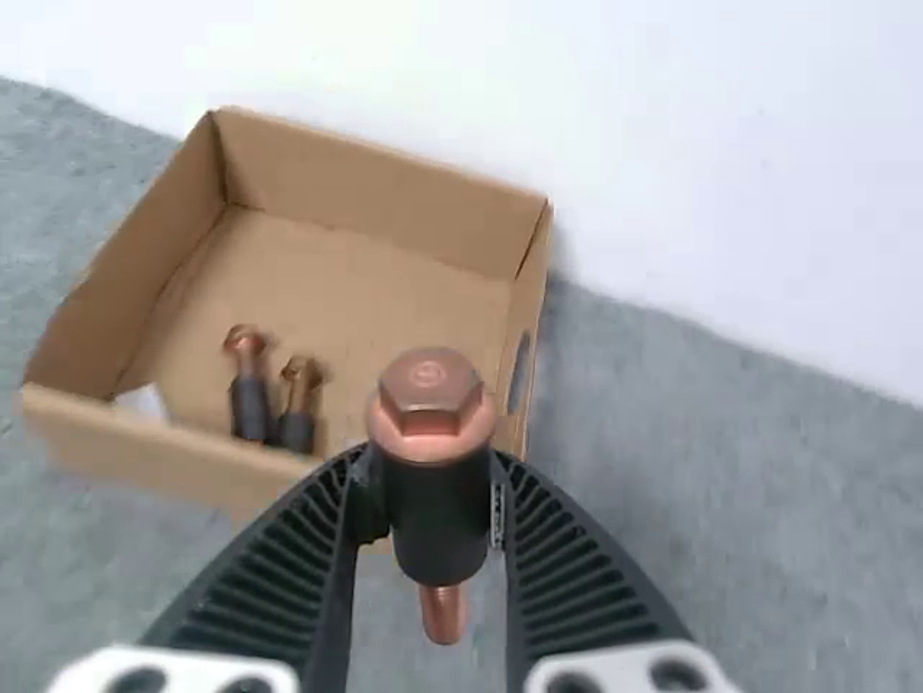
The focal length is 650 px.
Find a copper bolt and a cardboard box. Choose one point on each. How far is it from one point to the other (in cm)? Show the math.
Copper bolt: pixel (245, 342), depth ≈ 33.0 cm
Cardboard box: pixel (364, 251), depth ≈ 40.7 cm
Gap across the image ≈ 7.4 cm
Depth gap = 40.7 − 33.0 = 7.7 cm
Distance = √(gap across the image² + depth gap²) = √(7.4² + 7.7²) = 10.7 cm
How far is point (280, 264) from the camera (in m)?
0.39
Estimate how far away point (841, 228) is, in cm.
36.4
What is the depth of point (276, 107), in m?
0.40
